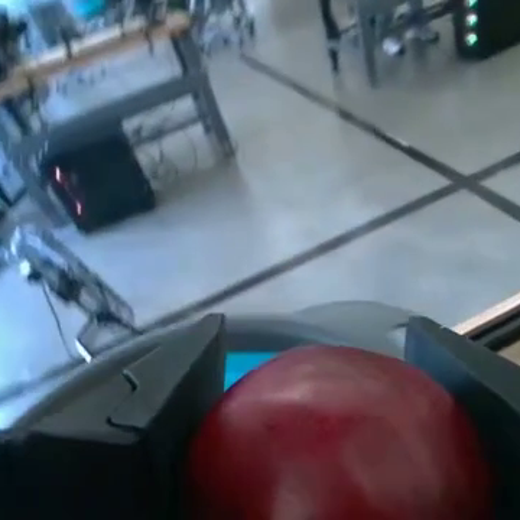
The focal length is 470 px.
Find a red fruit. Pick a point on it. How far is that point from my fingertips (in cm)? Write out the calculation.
Where the fingertips would meet: at (316, 345), depth ~ 11.0 cm
Red fruit: at (335, 439), depth ~ 6.7 cm
Forward = object depth - fingertip depth = 6.7 - 11.0 = -4.3 cm
Right of the fingertips ~ -0.1 cm
Down from the fingertips ~ 0.6 cm
Total distance = sqrt(forward**2 + right**2 + down**2) = sqrt((-4.3)**2 + (-0.1)**2 + 0.6**2) = 4.3 cm
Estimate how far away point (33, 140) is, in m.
2.660
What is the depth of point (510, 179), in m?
2.140
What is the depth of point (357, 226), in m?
2.165
